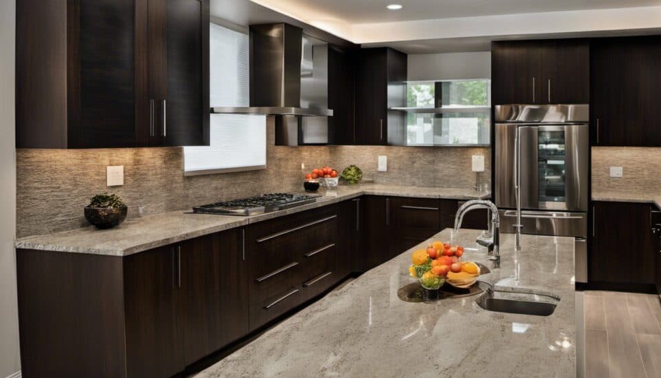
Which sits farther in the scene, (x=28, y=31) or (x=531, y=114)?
(x=531, y=114)

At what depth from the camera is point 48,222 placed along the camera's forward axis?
344cm

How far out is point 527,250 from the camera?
10.5ft

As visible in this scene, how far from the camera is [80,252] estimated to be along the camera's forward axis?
3067mm

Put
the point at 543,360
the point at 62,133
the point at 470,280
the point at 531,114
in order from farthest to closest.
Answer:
the point at 531,114 > the point at 62,133 > the point at 470,280 > the point at 543,360

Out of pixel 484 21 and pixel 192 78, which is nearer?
pixel 192 78

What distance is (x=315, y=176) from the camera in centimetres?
619

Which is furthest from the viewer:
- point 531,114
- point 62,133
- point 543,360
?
point 531,114

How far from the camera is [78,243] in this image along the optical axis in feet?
10.2

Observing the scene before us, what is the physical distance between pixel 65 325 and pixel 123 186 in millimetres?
1089

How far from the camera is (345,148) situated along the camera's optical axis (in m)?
7.02

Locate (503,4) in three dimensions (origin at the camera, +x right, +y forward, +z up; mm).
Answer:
(1456, 5318, 1557)

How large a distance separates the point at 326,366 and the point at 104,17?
243cm

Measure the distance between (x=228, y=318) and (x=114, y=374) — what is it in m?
0.97

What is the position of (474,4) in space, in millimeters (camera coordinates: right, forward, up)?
(1214, 5314, 1556)

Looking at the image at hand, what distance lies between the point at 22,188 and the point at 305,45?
291 cm

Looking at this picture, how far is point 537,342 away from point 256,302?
2.71 meters

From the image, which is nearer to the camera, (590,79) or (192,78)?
(192,78)

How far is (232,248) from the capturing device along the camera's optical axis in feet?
13.0

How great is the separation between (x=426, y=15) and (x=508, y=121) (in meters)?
1.25

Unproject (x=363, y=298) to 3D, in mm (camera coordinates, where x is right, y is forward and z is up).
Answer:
(119, 2289, -398)

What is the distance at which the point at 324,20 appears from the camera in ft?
19.6

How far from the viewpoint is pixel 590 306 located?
5.28 meters
